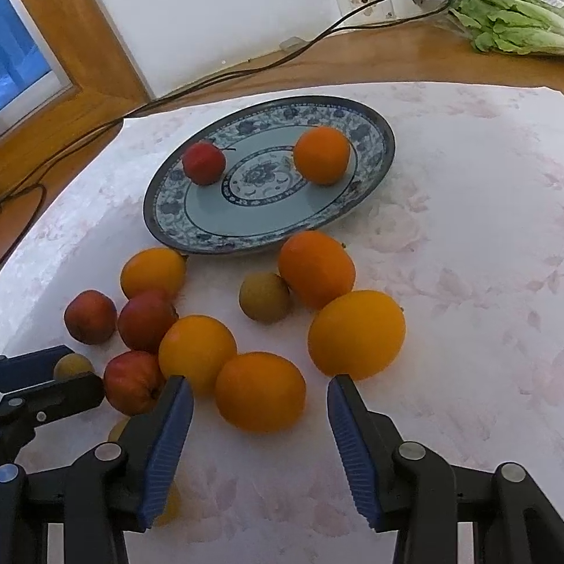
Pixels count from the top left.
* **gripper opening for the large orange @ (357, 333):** 3.9 centimetres
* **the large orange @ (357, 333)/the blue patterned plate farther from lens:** the blue patterned plate
